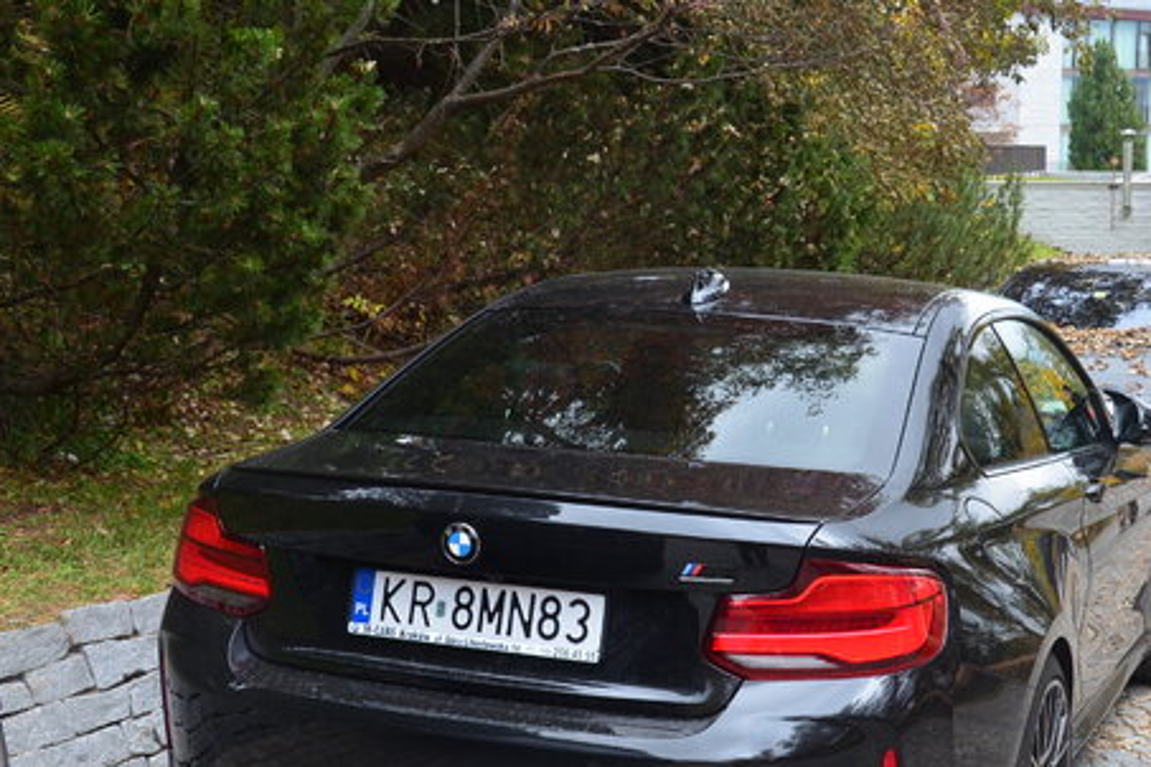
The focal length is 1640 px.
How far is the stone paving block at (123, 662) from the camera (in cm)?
502.0
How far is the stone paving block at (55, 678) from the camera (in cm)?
480.1
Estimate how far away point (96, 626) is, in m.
4.97
